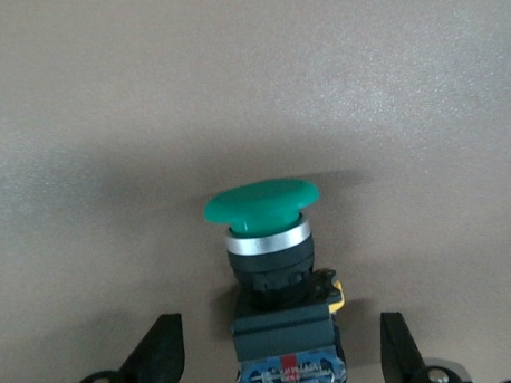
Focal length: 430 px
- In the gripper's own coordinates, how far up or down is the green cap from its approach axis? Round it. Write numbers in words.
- up by five centimetres
